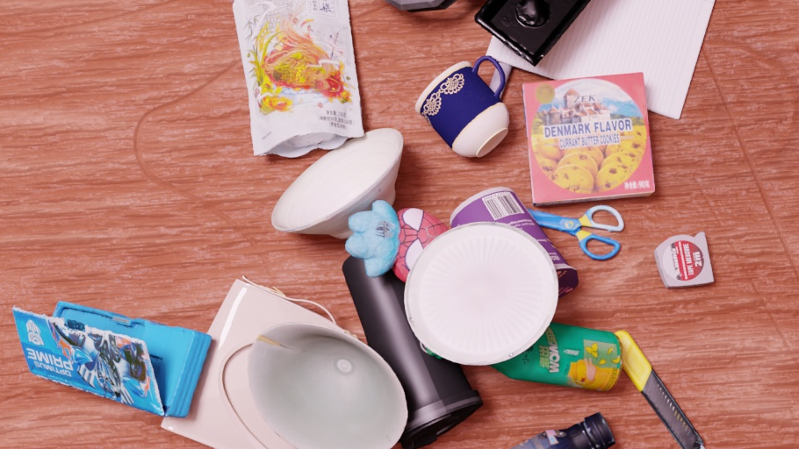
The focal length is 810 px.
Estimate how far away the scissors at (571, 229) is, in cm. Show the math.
Opposite edges: (536, 222), (622, 216)
Actual size parallel to the image plane ≈ 10.1 cm
Size in pixels = √((622 − 536)² + (222 − 216)²) = 86 px
Distance from the camera = focal length × actual size / size in pixels = 810 × 10.1 / 86 = 95.1 cm
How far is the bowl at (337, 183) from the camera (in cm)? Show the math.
Opposite edges: (276, 228), (401, 134)
Actual size parallel to the image plane ≈ 18.0 cm
Size in pixels = √((401 − 276)² + (228 − 134)²) = 156 px
Distance from the camera = focal length × actual size / size in pixels = 810 × 18.0 / 156 = 93.5 cm
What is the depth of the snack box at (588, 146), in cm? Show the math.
Opposite edges: (584, 77), (595, 200)
Actual size parallel to the image plane ≈ 14.5 cm
Size in pixels = √((595 − 584)² + (200 − 77)²) = 123 px
Distance from the camera = focal length × actual size / size in pixels = 810 × 14.5 / 123 = 95.5 cm
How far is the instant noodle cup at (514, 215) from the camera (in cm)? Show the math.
Opposite edges: (457, 206), (578, 284)
Actual size parallel to the image plane ≈ 16.2 cm
Size in pixels = √((578 − 457)² + (284 − 206)²) = 144 px
Distance from the camera = focal length × actual size / size in pixels = 810 × 16.2 / 144 = 91.1 cm
